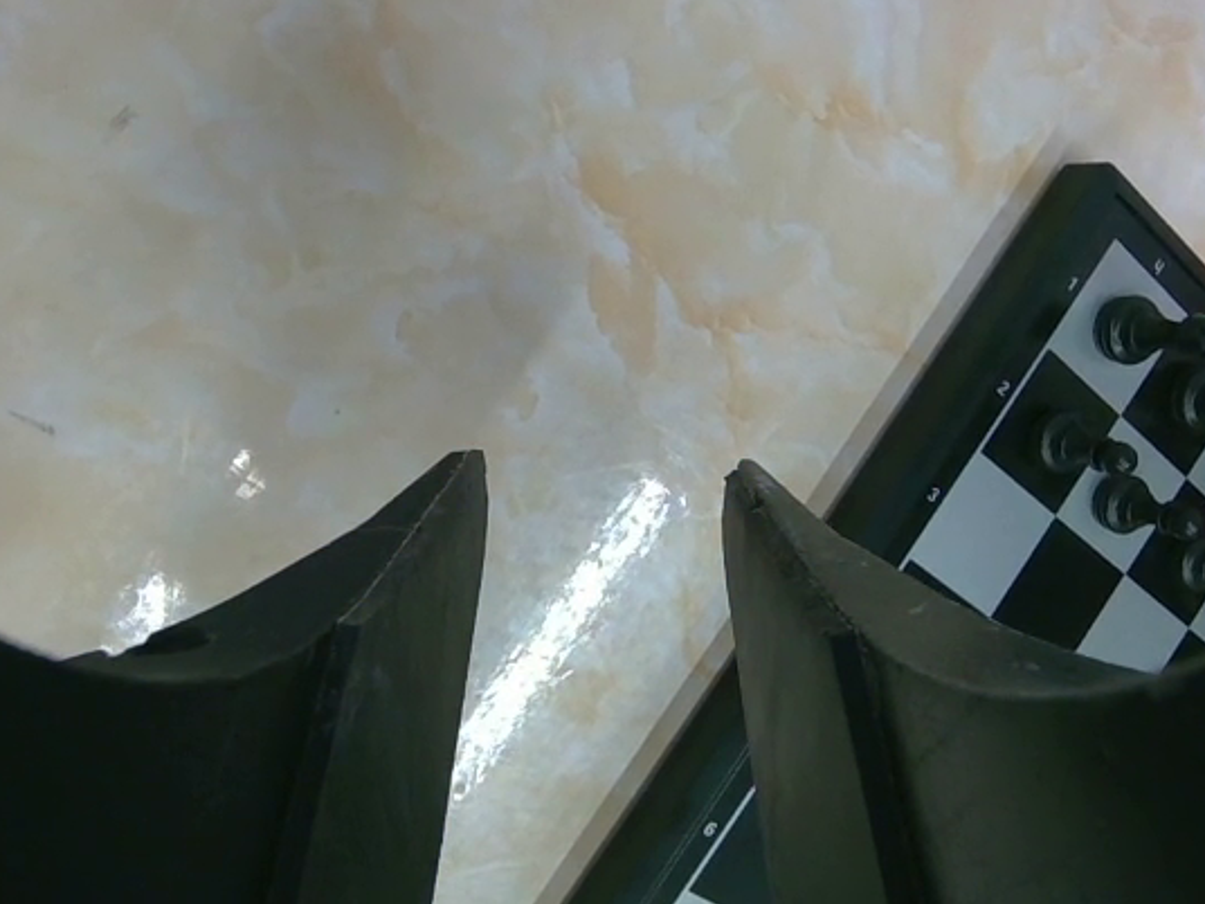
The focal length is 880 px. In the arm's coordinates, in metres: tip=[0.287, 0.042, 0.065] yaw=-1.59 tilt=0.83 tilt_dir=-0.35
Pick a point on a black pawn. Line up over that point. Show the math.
Black pawn: pixel (1129, 329)
Going straight down, the gripper lands at: (526, 434)
Error right in the image ~ 0.148 m
Error up in the image ~ 0.022 m
Image right, in the arm's axes = (cos(yaw), sin(yaw)) = (cos(-1.59), sin(-1.59)) = (-0.019, -1.000)
Image up, in the arm's axes = (-sin(yaw), cos(yaw)) = (1.000, -0.019)
Move = error right * image right + error up * image up = 0.148 * (-0.019, -1.000) + 0.022 * (1.000, -0.019) = (0.019, -0.148) m
Target = tip + move = (0.287, 0.042) + (0.019, -0.148) = (0.306, -0.106) m
Length of the move = sqrt(0.019**2 + (-0.148)**2) = 0.149 m
Already lined up (within 0.02 m)? 0.149 >= 0.02, so no
